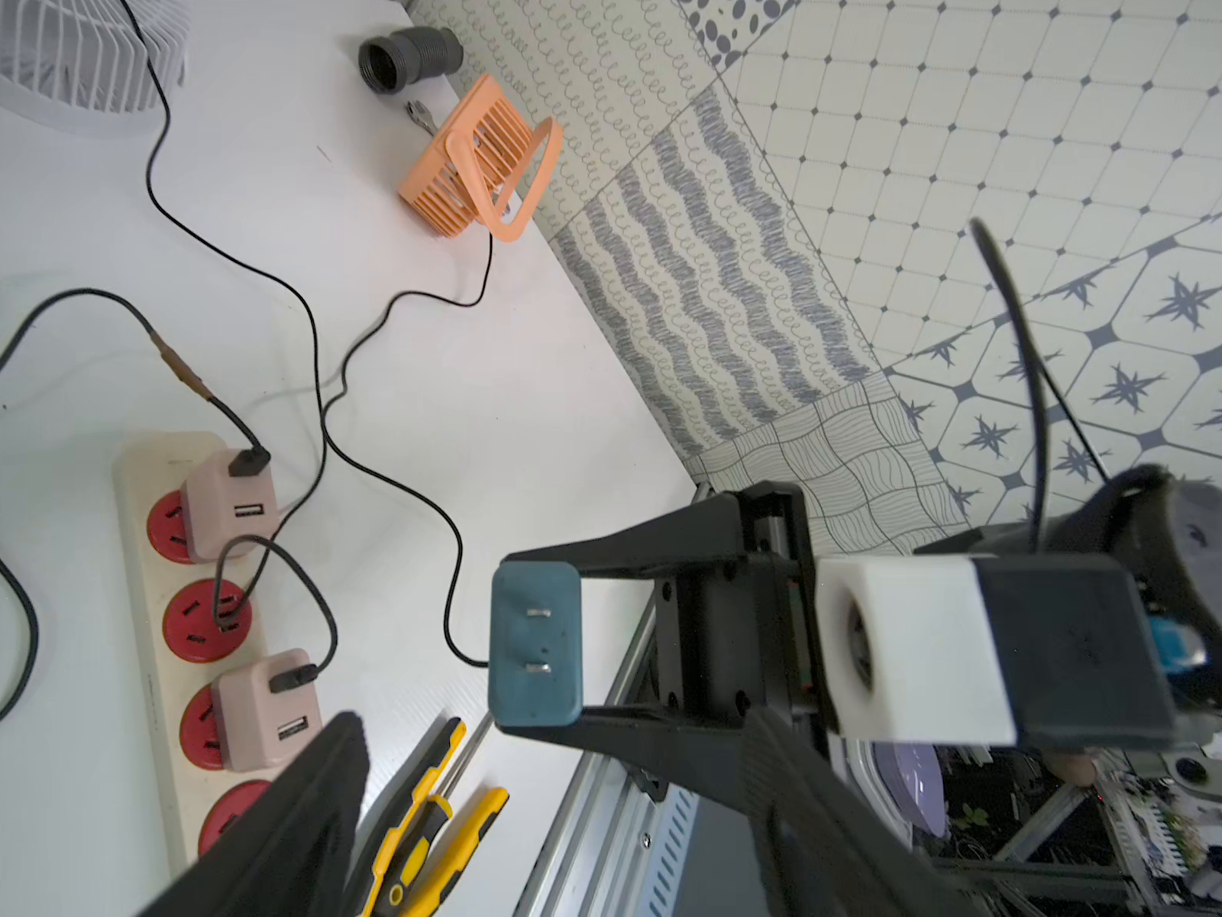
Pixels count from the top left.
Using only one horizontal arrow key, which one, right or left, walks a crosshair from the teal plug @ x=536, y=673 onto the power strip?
left
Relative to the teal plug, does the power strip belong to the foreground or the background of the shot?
the background
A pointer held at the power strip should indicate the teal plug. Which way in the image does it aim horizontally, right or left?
right
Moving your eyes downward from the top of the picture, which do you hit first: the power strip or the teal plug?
the power strip
